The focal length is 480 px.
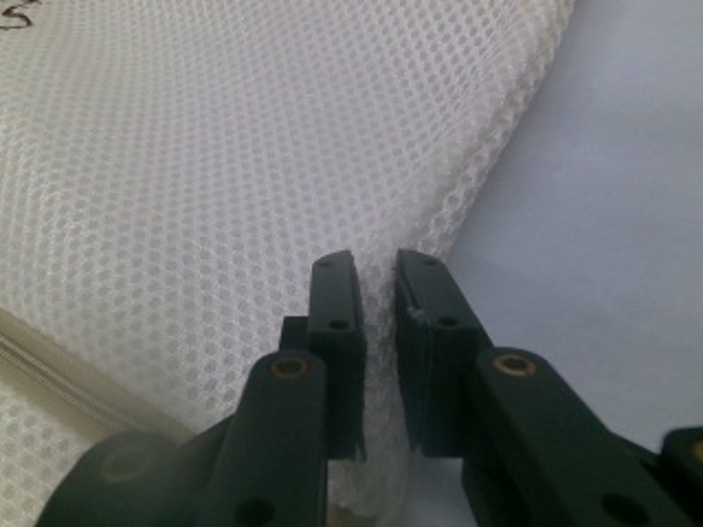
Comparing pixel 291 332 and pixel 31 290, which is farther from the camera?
pixel 31 290

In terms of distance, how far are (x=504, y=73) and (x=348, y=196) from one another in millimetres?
54

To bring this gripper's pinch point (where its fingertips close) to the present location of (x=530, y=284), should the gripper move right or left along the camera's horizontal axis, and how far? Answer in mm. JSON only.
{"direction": "right", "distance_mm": 41}

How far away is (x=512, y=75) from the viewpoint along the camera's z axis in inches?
5.03

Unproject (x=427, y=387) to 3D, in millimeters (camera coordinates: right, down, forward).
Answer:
(12, 19, 74)

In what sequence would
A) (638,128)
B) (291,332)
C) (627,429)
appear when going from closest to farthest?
(291,332) < (627,429) < (638,128)

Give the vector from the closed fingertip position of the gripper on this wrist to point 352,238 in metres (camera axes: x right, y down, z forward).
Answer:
(-0.004, -0.013, 0.003)

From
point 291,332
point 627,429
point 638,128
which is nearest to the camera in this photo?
point 291,332

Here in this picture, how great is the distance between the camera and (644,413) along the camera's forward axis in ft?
0.350

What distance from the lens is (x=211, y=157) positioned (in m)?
0.148

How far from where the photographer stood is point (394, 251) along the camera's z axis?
105 millimetres

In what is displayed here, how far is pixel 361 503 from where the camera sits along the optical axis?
0.288 feet

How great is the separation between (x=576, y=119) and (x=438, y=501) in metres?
0.112

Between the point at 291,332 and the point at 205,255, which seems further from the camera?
the point at 205,255

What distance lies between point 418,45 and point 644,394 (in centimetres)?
11.5

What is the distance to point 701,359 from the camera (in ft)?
0.359

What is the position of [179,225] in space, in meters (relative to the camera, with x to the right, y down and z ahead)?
(-0.048, -0.011, 0.131)

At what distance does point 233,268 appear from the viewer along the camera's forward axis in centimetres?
11.8

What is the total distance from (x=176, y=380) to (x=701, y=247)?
12.9 cm

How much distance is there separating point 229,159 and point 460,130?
69mm

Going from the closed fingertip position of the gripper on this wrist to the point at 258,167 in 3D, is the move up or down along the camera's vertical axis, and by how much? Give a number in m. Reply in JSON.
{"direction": "up", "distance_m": 0.035}

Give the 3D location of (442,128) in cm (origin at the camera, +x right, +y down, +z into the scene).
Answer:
(2.4, -3.6, 12.9)

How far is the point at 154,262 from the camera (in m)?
0.124

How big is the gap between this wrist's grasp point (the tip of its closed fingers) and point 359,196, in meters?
0.026

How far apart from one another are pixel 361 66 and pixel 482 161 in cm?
6.0

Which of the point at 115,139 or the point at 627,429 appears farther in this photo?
the point at 115,139

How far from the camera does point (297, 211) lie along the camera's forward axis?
126mm
